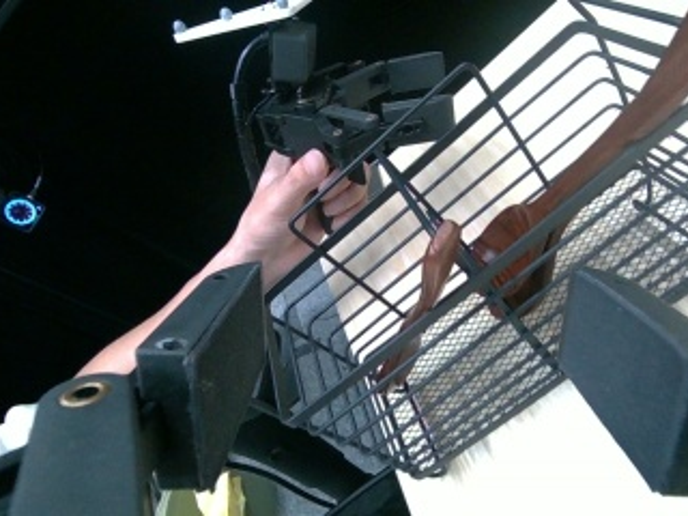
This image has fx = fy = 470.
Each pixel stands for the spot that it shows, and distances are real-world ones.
As the crow flies, the spot at (514, 218) to the spot at (562, 435) is 117 mm.
Comparing the spot at (562, 435) and the spot at (54, 201), the more distant object is the spot at (54, 201).
From the viewpoint of this photo, the spot at (108, 325) is 1124 mm away.
From the lens, the spot at (237, 175) is about 1105 mm away.
Comparing how far the spot at (581, 407) and the spot at (125, 39) are from the camera, the farther is the spot at (125, 39).
The spot at (54, 201) lies at a distance from the spot at (108, 325) of about 305 mm.
The Euclidean distance from the spot at (237, 175) to the spot at (125, 39) measures 349 mm.
